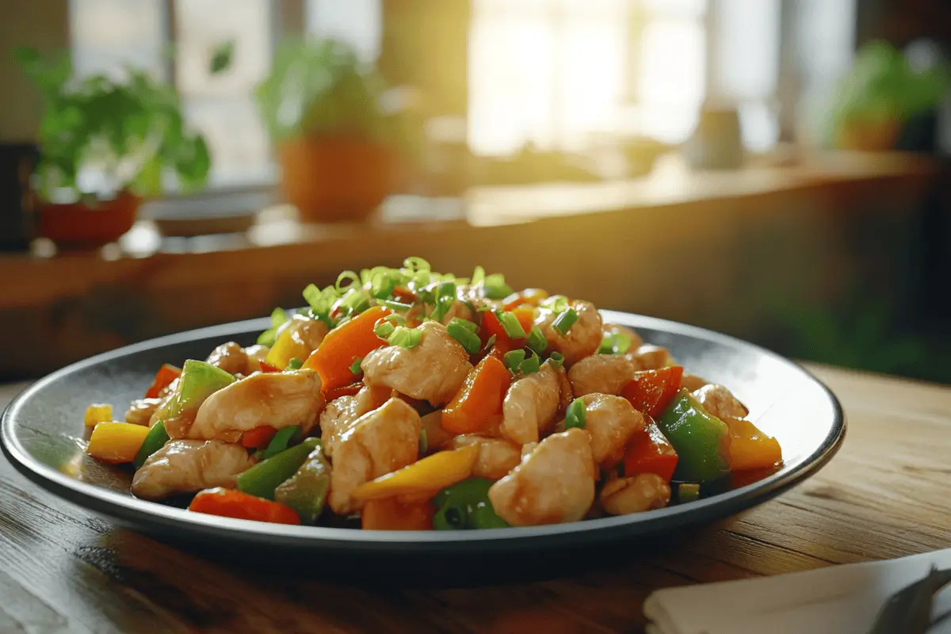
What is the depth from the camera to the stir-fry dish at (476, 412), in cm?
54.7
